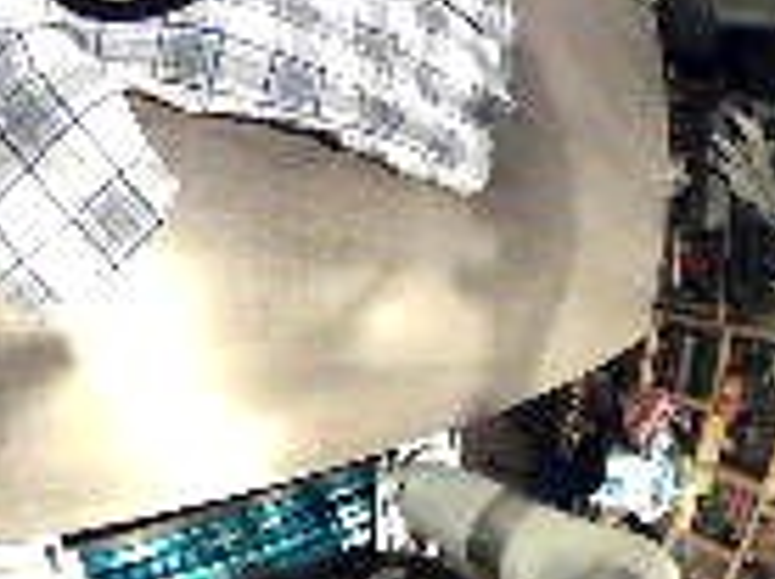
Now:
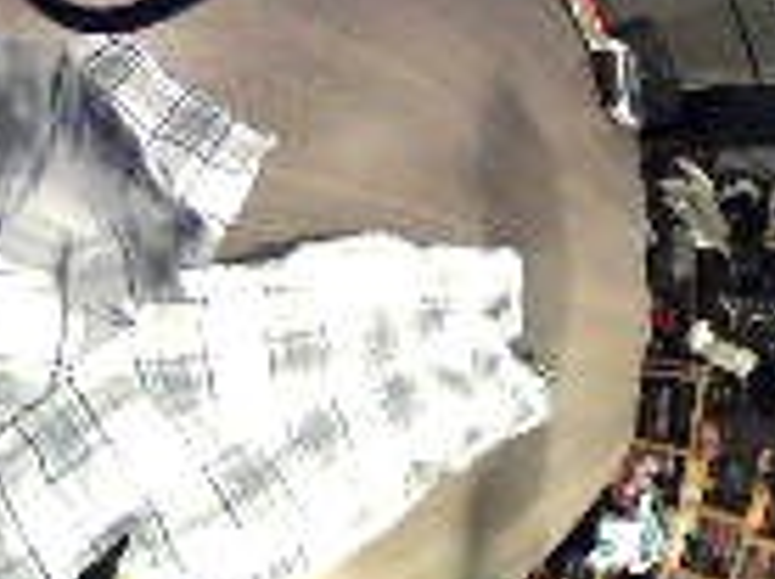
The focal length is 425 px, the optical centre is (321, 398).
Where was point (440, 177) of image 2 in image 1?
out of view
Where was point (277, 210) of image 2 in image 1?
out of view
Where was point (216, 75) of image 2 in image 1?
out of view
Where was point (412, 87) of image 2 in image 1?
out of view
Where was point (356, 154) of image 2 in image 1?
out of view
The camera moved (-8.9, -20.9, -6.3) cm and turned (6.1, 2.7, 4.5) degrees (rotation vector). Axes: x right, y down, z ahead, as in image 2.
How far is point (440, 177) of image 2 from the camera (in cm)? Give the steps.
Same point in image 1: out of view, so can't triangulate
Estimated depth: about 31.6 cm
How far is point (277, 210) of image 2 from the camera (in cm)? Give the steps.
Same point in image 1: out of view, so can't triangulate
Estimated depth: about 23.6 cm
